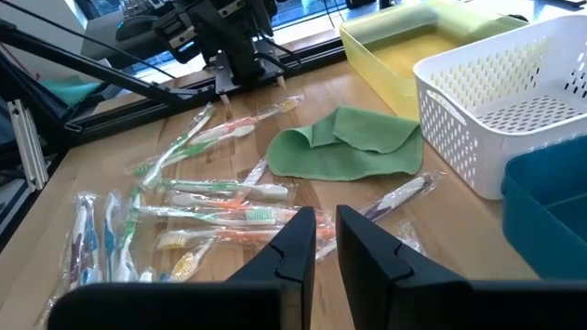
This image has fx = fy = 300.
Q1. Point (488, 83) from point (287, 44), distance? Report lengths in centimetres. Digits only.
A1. 44.1

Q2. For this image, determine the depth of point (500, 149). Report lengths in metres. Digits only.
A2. 0.219

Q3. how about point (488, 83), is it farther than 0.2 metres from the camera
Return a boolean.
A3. true

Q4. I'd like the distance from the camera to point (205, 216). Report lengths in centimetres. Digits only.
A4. 32.7

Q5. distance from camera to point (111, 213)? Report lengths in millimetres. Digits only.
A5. 374

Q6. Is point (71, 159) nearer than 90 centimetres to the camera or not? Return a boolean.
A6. true

